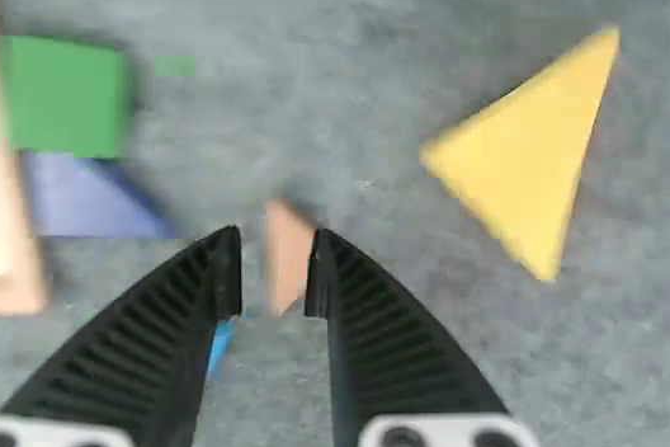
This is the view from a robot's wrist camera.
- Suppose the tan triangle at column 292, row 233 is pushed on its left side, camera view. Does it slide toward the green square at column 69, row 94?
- no
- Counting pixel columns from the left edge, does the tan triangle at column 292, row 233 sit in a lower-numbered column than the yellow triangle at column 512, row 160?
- yes
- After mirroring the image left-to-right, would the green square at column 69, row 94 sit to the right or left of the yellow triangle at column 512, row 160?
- right
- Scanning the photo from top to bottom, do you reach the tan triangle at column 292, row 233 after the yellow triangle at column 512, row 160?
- yes
